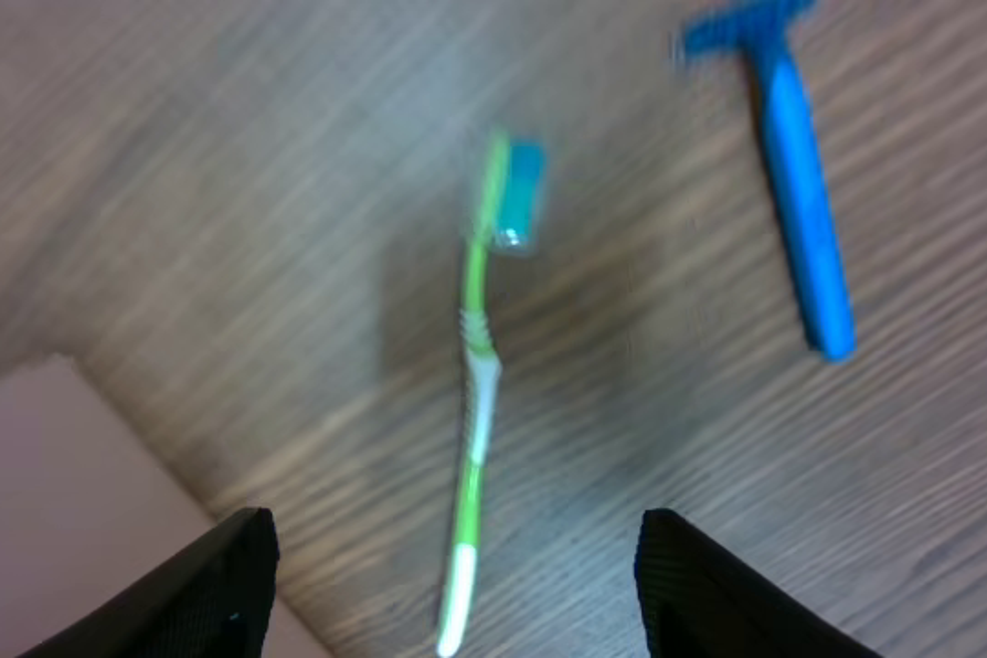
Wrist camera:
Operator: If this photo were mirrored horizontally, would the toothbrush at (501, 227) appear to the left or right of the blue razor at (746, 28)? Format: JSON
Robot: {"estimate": "right"}
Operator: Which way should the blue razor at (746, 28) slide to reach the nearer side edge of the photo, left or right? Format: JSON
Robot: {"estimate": "right"}
